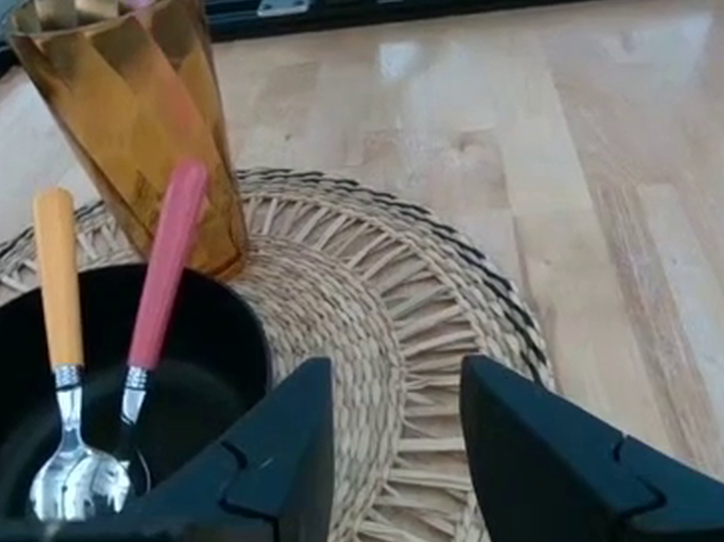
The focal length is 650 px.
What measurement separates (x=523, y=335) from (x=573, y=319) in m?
0.029

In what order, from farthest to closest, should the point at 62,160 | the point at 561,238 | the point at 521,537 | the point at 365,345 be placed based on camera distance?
the point at 62,160, the point at 561,238, the point at 365,345, the point at 521,537

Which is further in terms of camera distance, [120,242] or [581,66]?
[581,66]

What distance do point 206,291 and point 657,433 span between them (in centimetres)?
20.0

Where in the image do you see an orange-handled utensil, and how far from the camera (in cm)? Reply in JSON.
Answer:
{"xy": [52, 307], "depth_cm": 27.6}

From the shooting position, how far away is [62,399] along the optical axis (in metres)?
0.259

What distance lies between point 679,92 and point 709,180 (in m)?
0.105

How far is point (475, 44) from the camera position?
55.7cm

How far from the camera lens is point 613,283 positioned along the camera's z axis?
0.339m

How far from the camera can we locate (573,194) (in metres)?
0.396

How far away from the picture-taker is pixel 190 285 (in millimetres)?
284

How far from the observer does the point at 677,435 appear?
0.273 metres

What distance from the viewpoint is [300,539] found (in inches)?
2.84

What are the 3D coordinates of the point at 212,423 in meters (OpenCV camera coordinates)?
(-0.069, 0.070, 0.294)

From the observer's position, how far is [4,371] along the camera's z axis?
288 mm

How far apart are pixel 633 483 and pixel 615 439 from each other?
1.0 centimetres

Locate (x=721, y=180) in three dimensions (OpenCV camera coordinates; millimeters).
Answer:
(212, -54, 389)

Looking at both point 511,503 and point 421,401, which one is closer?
point 511,503
